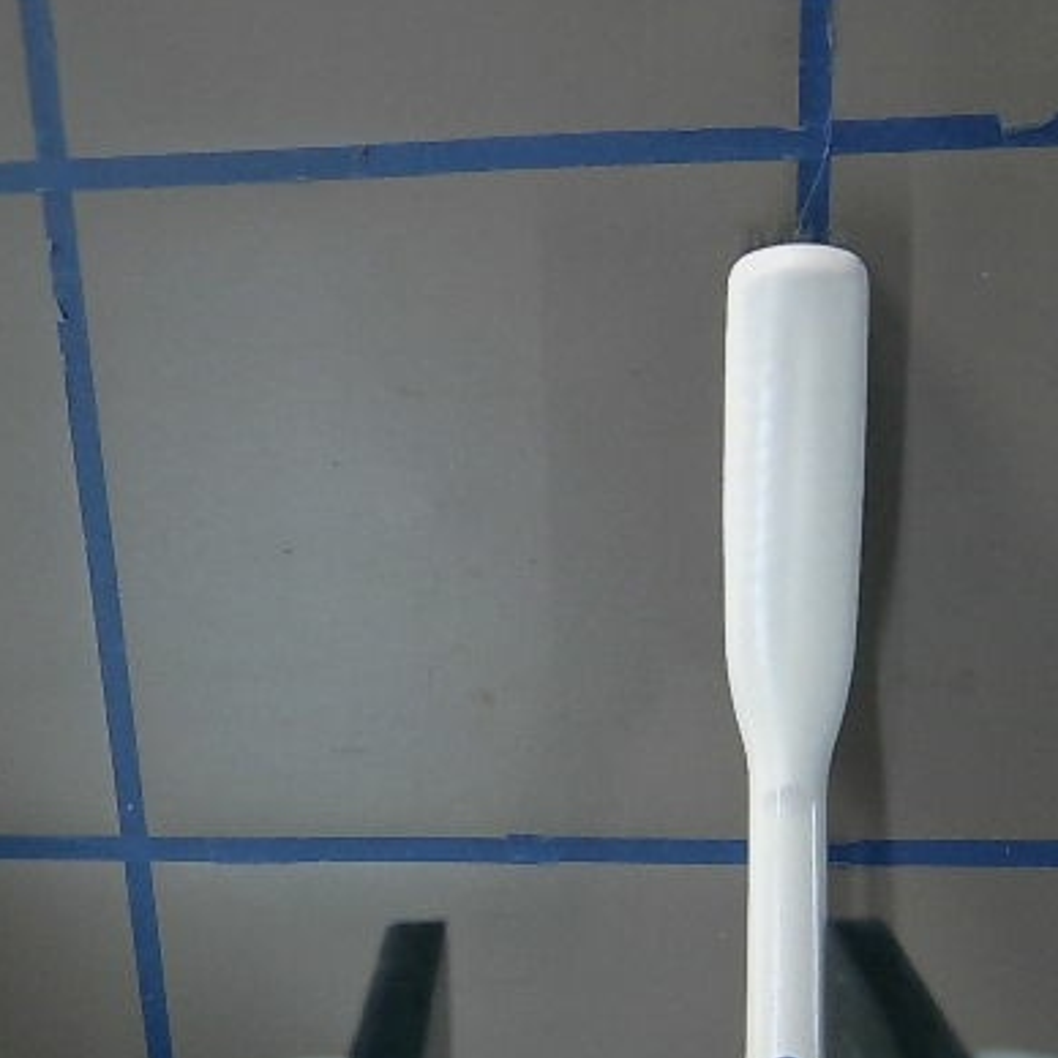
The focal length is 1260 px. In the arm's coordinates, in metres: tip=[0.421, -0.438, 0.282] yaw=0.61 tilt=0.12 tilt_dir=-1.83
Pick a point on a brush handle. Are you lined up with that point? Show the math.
Brush handle: at (800, 295)
Spot straight below the gripper: (654, 573)
Offset right in the picture ≈ 0.040 m
Offset up in the picture ≈ 0.089 m
Picture right, in the arm's axes = (cos(yaw), sin(yaw)) = (cos(0.61), sin(0.61)) = (0.820, 0.573)
Picture up, in the arm's axes = (-sin(yaw), cos(yaw)) = (-0.573, 0.820)
Move = offset right × picture right + offset up × picture up = 0.040 × (0.820, 0.573) + 0.089 × (-0.573, 0.820) = (-0.018, 0.096) m
Goal = tip + move = (0.421, -0.438) + (-0.018, 0.096) = (0.403, -0.342) m
Length of the move = √((-0.018)² + 0.096²) = 0.098 m
Lined up (within 0.02 m)? 0.098 ≥ 0.02, so no
